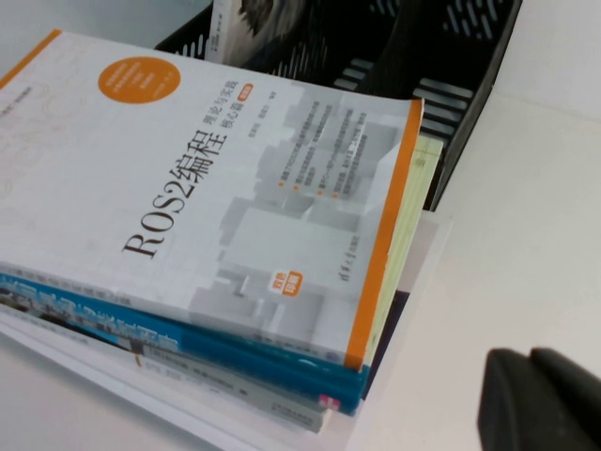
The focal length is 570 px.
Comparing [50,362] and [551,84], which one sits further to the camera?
[551,84]

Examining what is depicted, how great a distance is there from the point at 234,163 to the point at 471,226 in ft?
0.81

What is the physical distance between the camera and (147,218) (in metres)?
0.30

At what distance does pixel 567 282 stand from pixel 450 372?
0.13 metres

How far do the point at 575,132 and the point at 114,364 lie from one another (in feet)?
1.60

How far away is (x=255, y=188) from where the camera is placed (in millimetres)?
315

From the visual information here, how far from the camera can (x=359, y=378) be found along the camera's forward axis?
25.9 centimetres

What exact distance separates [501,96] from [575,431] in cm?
58.1

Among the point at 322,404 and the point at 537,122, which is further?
the point at 537,122

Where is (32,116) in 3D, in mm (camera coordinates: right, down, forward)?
(-160, -74, 347)

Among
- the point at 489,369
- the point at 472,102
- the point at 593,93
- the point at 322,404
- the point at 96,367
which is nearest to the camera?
the point at 489,369

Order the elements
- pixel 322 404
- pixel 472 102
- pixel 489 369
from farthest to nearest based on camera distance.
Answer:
pixel 472 102 → pixel 322 404 → pixel 489 369

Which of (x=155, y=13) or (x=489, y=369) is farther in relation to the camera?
(x=155, y=13)

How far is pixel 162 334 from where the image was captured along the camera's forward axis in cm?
27.7

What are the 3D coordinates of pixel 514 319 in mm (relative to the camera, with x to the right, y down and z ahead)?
(161, 61, 428)

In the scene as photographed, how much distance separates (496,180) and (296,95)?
24.3 centimetres

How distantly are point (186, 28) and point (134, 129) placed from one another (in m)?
0.19

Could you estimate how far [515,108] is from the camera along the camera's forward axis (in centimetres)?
59.6

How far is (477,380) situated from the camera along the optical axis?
395 millimetres

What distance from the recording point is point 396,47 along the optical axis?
48.9cm

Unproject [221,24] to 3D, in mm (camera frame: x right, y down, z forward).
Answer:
(-62, -172, 463)

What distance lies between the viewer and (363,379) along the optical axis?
25.9 centimetres

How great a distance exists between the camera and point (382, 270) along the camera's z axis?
281 mm
